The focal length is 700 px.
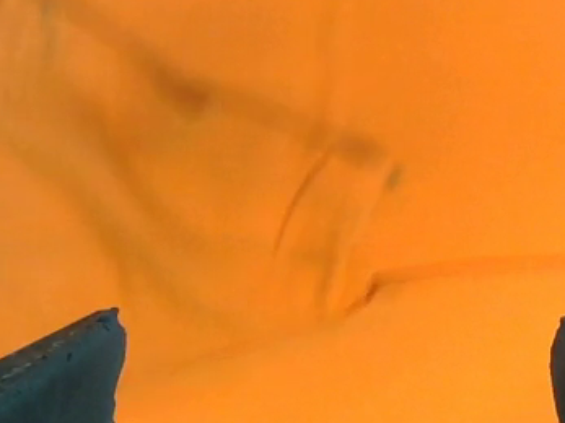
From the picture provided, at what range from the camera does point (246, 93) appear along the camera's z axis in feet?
0.84

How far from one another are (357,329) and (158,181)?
120 millimetres

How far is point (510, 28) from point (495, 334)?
16.2 centimetres

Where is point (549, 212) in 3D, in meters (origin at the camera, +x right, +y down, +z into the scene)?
(0.129, 0.000, 0.324)

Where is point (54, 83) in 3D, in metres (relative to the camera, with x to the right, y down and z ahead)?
(-0.073, -0.042, 0.240)

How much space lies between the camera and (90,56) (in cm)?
23.8

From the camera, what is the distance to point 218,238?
11.16 inches

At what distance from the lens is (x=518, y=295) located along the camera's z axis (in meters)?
0.34

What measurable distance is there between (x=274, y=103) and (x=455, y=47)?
75mm

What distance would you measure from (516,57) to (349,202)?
0.09 meters

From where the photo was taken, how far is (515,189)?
12.28 inches

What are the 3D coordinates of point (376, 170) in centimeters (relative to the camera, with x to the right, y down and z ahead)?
(4.0, -1.7, 28.8)

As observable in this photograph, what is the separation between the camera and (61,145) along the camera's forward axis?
0.819 feet

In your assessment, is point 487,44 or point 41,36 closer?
point 41,36

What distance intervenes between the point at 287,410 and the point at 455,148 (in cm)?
14.9

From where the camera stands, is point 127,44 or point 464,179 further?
point 464,179

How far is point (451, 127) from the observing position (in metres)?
0.29

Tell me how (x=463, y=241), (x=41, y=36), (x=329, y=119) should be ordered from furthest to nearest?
1. (x=463, y=241)
2. (x=329, y=119)
3. (x=41, y=36)

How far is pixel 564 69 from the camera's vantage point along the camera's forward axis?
28.9cm

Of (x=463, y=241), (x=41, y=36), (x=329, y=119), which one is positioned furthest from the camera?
(x=463, y=241)

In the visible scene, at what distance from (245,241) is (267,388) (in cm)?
8.1

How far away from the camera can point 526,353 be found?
36.8 cm

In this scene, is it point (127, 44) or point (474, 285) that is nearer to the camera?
point (127, 44)
